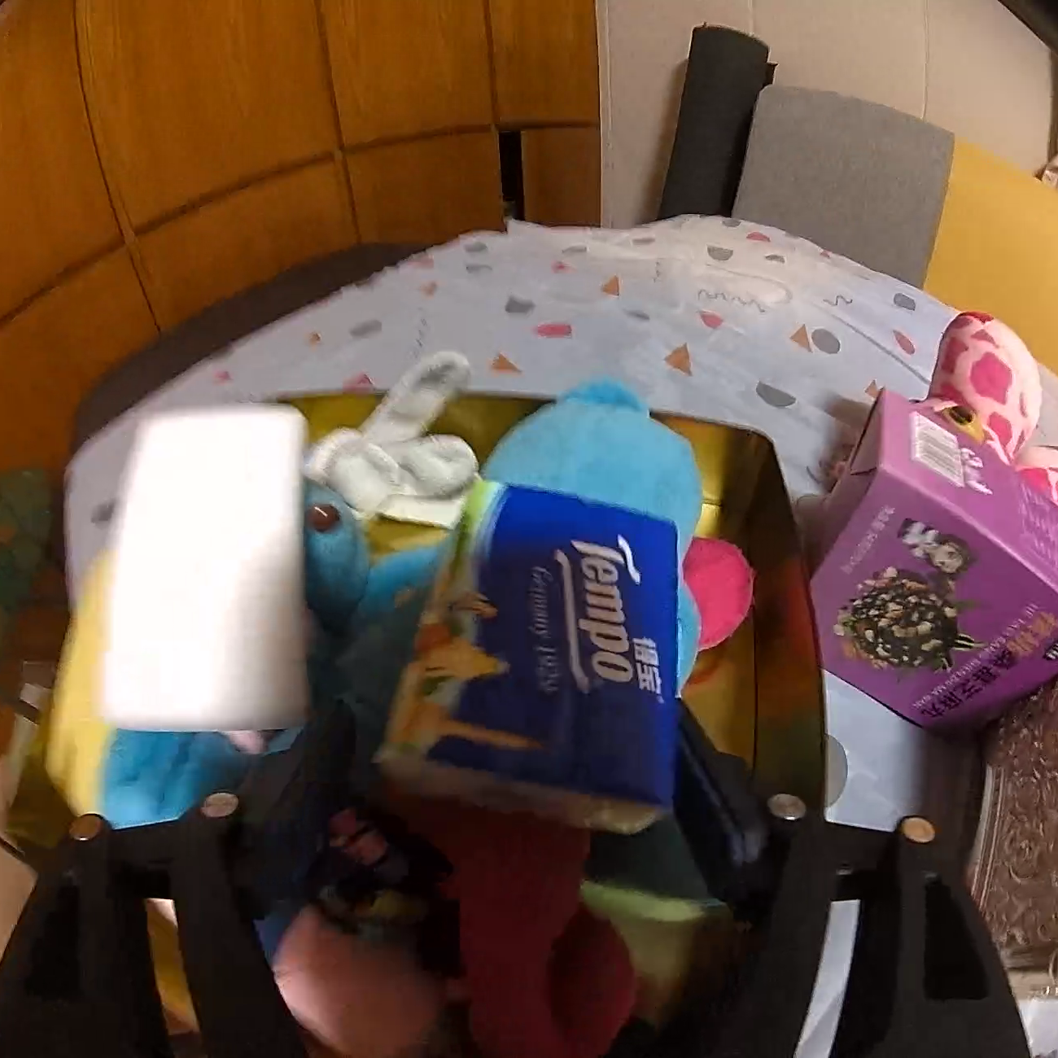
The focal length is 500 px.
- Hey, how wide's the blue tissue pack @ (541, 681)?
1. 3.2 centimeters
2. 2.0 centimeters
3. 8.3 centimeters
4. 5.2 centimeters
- 4
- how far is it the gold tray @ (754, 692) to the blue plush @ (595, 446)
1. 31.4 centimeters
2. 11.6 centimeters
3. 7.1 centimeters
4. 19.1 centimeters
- 2
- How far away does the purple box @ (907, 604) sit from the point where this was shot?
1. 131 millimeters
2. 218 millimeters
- 1
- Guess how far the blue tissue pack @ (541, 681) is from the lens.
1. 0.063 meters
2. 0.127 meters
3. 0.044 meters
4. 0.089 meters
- 4
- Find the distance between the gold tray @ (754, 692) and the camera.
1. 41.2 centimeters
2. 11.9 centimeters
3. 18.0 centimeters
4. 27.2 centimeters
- 3
